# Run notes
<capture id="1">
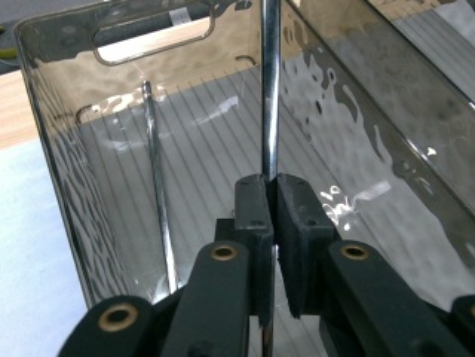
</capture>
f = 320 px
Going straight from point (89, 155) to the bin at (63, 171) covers 3 in.
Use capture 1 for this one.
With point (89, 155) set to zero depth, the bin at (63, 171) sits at -3 in.
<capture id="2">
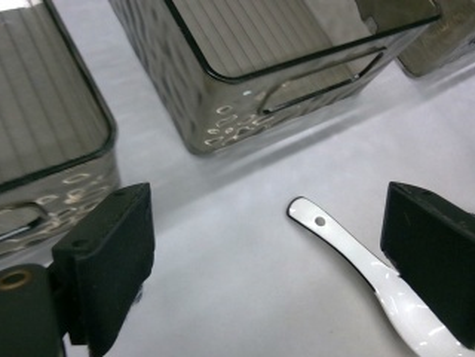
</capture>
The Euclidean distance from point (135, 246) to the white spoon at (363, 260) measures 6 in.
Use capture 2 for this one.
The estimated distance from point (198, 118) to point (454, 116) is 9 in.
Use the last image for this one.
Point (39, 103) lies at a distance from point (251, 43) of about 6 in.
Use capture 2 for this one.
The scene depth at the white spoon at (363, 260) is 8 in.
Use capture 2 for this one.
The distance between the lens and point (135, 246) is 3 in.
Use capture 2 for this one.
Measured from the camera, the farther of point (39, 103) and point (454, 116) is point (454, 116).
